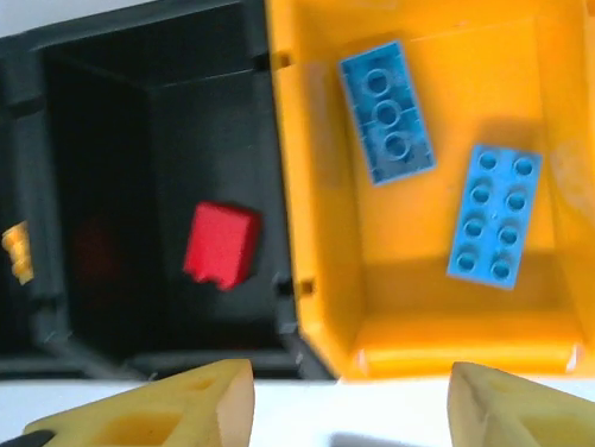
quick one: does the black bin located at (124, 31) move right or left to get to the yellow bin located at (467, 347)?
right
Would a 3.8cm advance of the gripper push its fingertips past the spot where they're even with the yellow bin located at (467, 347)?
Nope
Will moving the gripper forward by 8cm overshoot the black bin located at (124, 31) at the fingertips?
Nope
Which is it in the photo: is the yellow bin located at (467, 347) up or down from the black bin located at (124, 31)?
down
